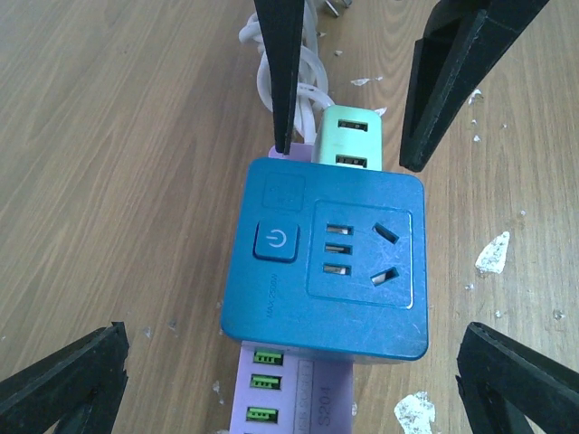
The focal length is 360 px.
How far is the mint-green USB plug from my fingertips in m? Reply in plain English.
Measured at the fingertips, my distance to the mint-green USB plug is 0.086 meters.
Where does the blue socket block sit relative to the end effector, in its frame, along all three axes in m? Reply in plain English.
The gripper-frame move from the fingertips to the blue socket block is 0.011 meters to the right, 0.012 meters up and 0.014 meters forward.
